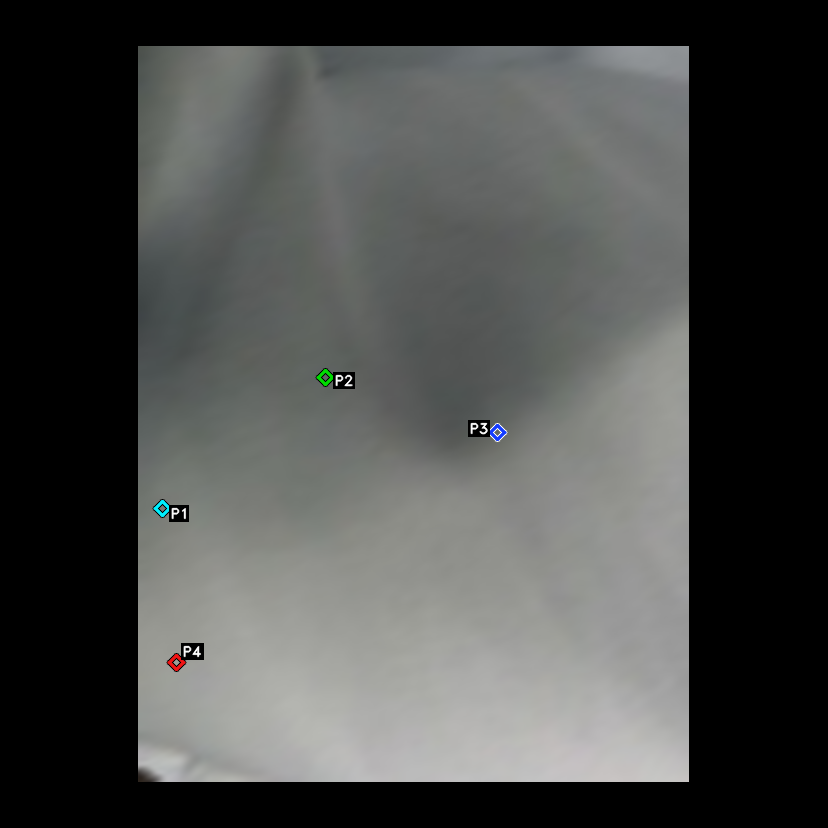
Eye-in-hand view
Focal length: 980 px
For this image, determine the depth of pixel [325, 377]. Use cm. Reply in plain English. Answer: Pixel [325, 377] lies at roughly 7 centimeters from the camera.
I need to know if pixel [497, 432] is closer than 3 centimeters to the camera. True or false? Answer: False.
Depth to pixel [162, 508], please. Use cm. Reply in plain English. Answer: The distance between the camera and pixel [162, 508] comes out to 7 centimeters.
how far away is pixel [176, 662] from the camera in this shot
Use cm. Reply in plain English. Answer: Pixel [176, 662] has a depth from the camera of 7 centimeters.
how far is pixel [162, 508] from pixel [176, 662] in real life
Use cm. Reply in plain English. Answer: The segment joining pixel [176, 662] and pixel [162, 508] has a length of 1 centimeter.
